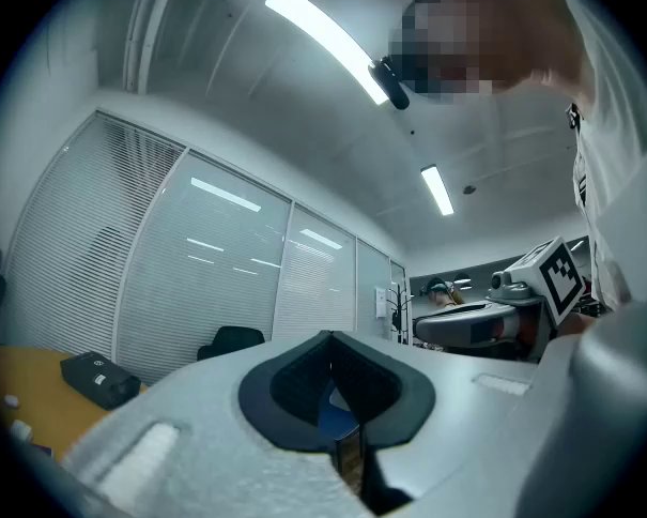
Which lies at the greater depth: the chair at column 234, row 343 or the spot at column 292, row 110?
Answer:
The spot at column 292, row 110
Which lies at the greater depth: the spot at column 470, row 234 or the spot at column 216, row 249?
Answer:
The spot at column 470, row 234
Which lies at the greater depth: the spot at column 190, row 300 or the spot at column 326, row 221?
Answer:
The spot at column 326, row 221
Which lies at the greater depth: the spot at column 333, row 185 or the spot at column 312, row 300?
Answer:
The spot at column 333, row 185
